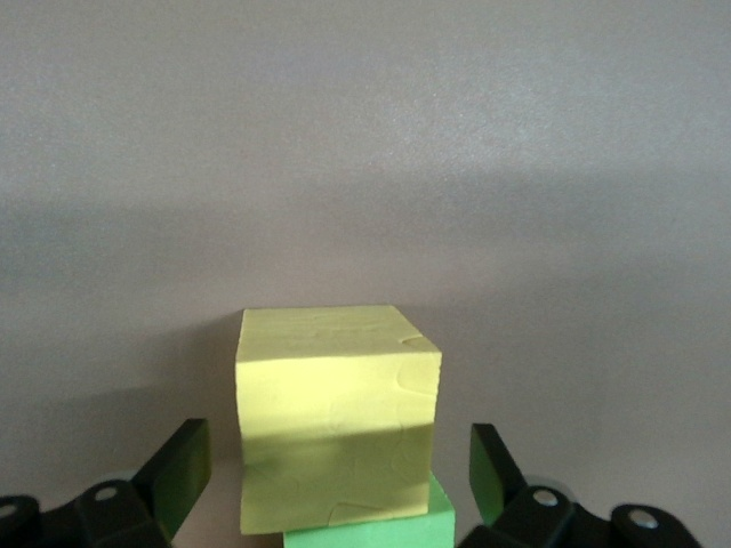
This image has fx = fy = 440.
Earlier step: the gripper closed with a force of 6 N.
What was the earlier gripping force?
The earlier gripping force was 6 N.

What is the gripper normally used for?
It is used for grasping and holding objects.

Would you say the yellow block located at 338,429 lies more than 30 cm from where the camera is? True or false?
False.

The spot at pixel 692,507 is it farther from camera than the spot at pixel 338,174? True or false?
True.

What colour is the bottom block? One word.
Green

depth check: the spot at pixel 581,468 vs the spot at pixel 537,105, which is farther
The spot at pixel 581,468 lies farther out.

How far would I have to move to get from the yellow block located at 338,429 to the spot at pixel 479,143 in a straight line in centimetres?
Somewhere around 12.9 cm.

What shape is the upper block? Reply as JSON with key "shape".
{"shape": "cube"}

